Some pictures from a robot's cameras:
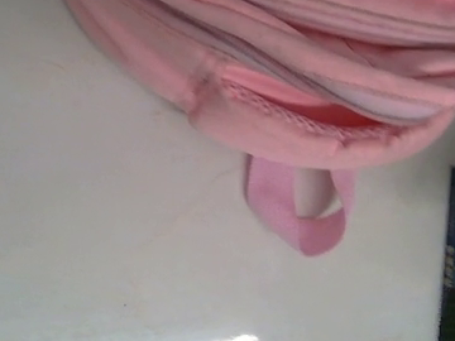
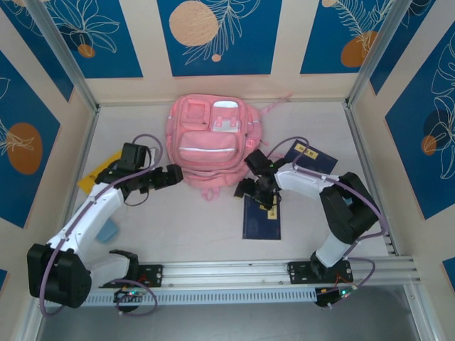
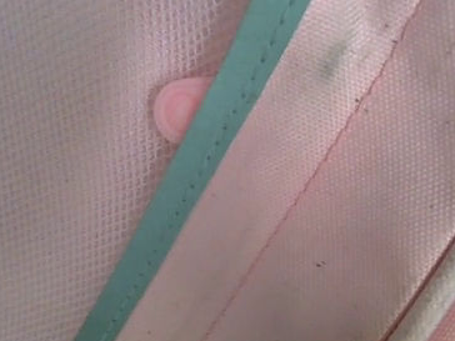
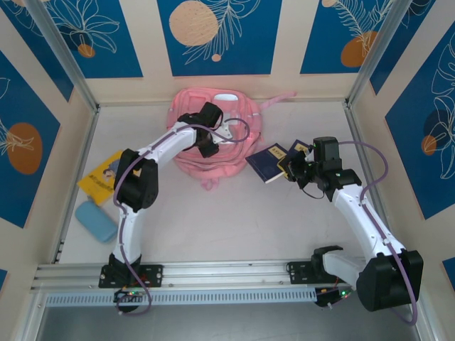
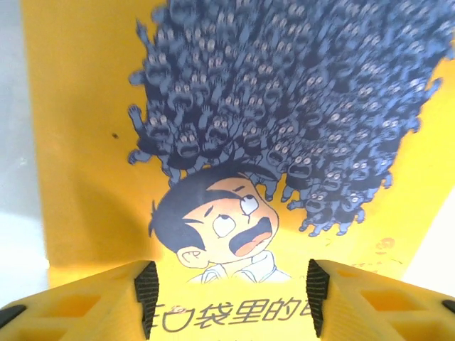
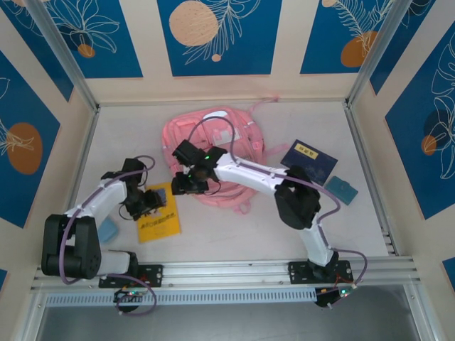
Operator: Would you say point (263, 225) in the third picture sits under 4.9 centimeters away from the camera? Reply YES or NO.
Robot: NO.
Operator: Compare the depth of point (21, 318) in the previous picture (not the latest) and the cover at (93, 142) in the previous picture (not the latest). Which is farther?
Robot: cover at (93, 142) in the previous picture (not the latest)
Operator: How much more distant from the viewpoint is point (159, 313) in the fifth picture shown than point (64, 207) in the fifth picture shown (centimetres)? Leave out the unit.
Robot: 2.8
